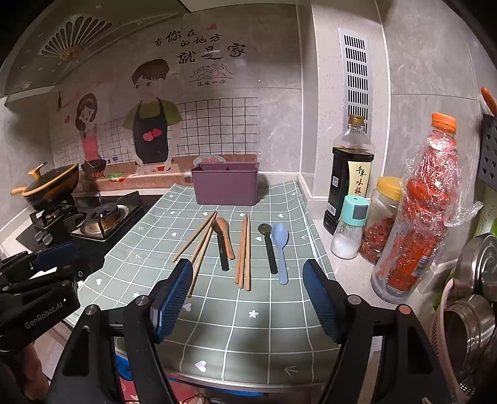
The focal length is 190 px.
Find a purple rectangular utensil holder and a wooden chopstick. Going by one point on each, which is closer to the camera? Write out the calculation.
Purple rectangular utensil holder: at (218, 183), depth: about 52.1 cm
Wooden chopstick: at (187, 244), depth: about 38.5 cm
Comparison: 38.5 < 52.1
Closer: wooden chopstick
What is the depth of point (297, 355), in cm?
17.1
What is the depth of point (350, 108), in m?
0.35
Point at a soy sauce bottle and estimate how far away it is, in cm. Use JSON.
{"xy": [353, 148], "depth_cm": 31.9}
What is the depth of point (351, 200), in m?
0.30
